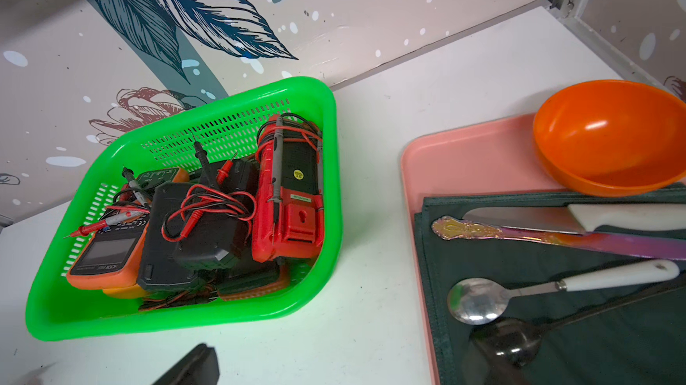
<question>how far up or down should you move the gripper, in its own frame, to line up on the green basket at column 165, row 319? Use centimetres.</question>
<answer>down: 10.0</answer>
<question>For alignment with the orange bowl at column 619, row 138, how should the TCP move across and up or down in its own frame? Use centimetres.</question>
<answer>right: 26.1 / up: 3.2</answer>
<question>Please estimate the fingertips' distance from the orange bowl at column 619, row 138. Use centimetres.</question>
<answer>32.3</answer>
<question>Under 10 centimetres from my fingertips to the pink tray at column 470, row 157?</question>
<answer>No</answer>
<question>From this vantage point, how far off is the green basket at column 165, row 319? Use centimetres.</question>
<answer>23.4</answer>
